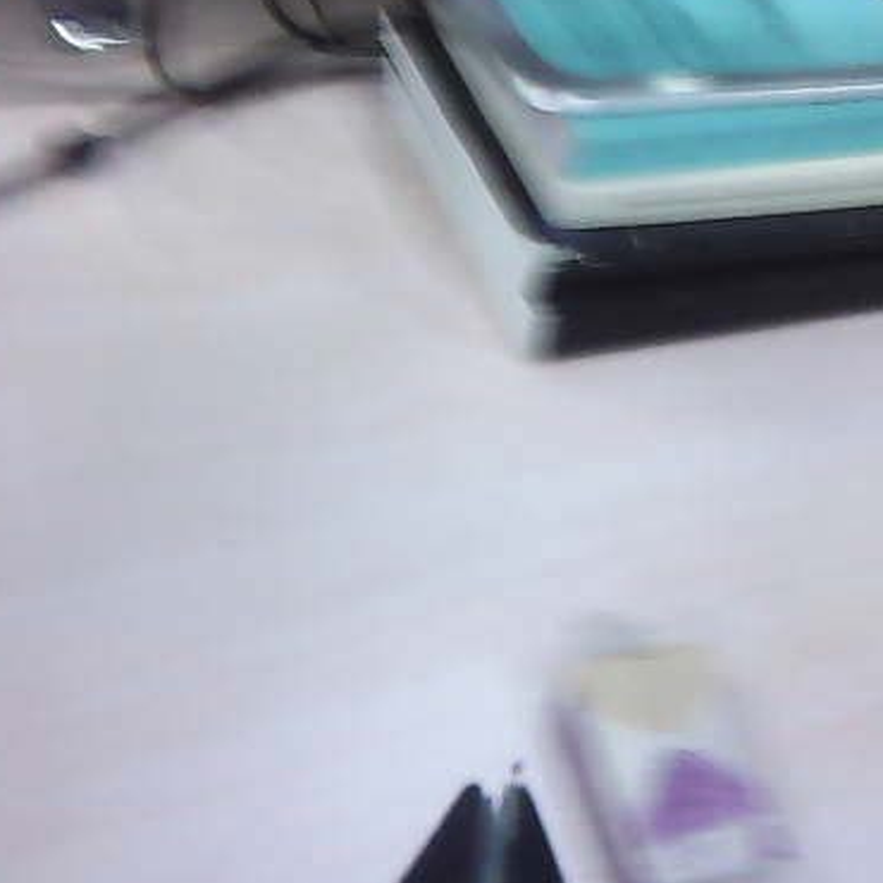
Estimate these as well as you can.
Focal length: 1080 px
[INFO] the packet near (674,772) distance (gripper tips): 10.6 inches
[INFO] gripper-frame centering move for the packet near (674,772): right 1.2 inches; down 7.7 inches
